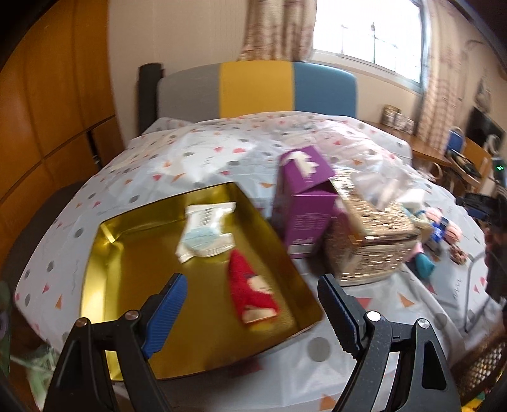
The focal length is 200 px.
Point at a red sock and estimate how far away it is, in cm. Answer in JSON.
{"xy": [253, 292], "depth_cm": 20.7}
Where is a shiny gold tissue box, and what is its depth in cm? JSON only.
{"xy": [364, 234], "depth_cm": 19.0}
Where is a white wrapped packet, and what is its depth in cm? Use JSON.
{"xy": [206, 234], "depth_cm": 26.7}
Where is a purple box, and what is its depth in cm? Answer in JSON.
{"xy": [304, 203], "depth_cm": 21.7}
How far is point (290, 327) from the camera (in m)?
0.21
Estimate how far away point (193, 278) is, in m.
0.26
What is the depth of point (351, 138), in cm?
57.9
